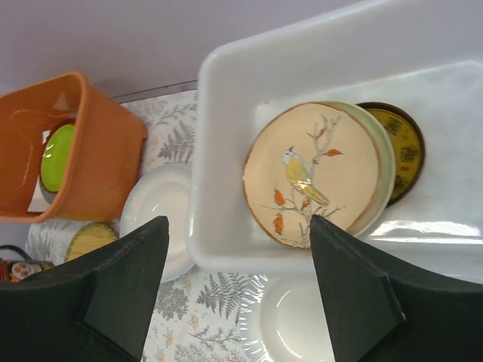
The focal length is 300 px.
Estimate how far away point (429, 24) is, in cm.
34.7
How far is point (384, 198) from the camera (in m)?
0.35
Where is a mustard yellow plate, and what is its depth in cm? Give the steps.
Pixel: (404, 143)
Edge pixels: (385, 103), (411, 188)
Span in pixels = √((411 - 385)² + (188 - 103)²) = 89 px
Physical span ≈ 11.6 cm
Depth = focal length · physical span / span in pixels = 300 · 11.6 / 89 = 39.1 cm
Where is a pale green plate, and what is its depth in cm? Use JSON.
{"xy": [383, 162], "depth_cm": 35.4}
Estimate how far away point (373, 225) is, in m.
0.39
